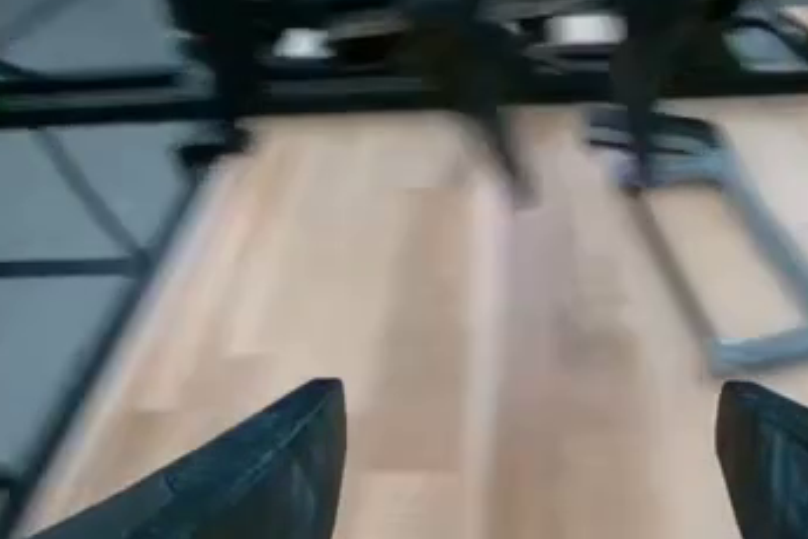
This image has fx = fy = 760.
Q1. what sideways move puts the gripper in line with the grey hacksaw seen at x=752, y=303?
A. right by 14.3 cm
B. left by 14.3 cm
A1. A.

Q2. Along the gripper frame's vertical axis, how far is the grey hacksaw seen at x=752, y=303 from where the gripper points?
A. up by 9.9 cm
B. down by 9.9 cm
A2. B.

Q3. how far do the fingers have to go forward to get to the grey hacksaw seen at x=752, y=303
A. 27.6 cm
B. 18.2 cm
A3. A.

